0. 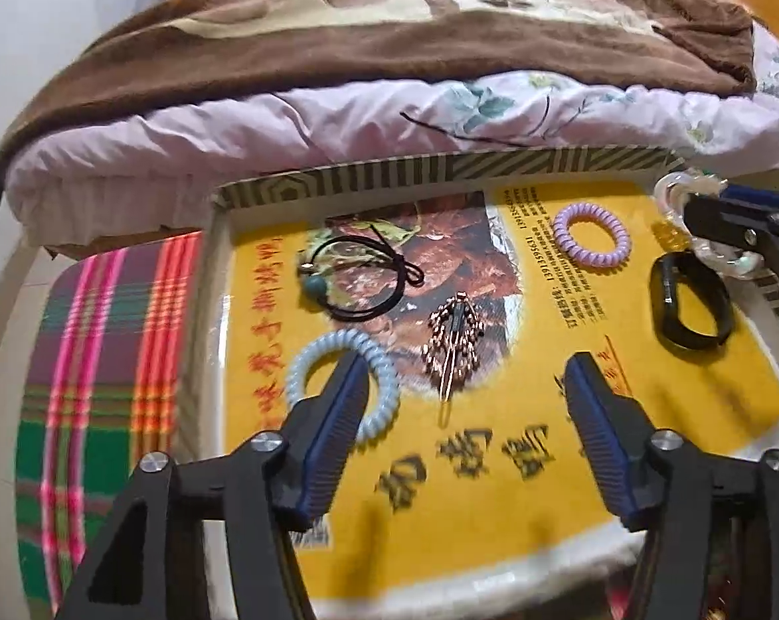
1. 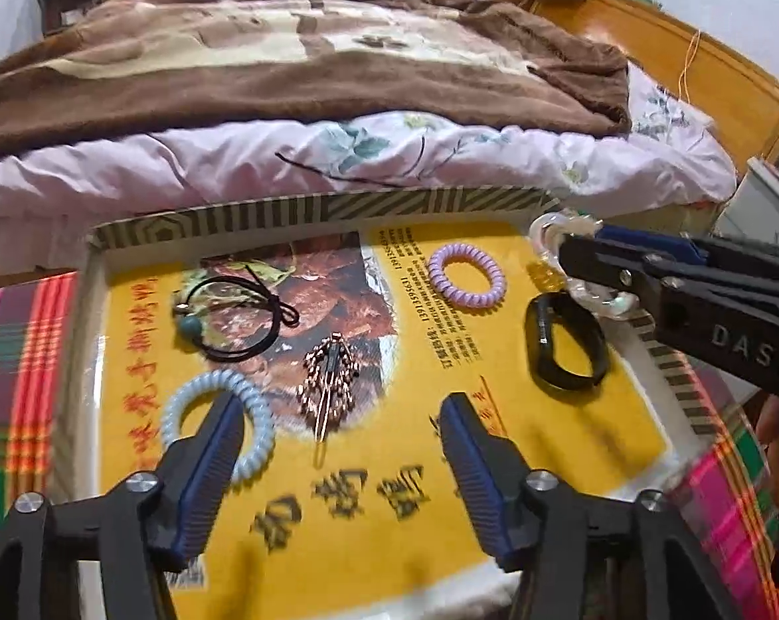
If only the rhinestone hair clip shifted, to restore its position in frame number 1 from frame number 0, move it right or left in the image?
left
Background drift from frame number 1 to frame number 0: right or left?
right
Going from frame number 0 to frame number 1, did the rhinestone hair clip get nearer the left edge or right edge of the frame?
left edge
